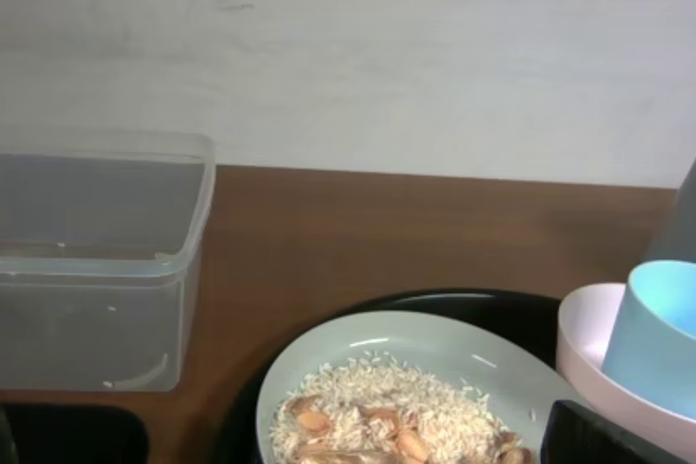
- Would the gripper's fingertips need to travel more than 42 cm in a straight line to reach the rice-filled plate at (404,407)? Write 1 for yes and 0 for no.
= 0
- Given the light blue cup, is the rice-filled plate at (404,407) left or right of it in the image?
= left
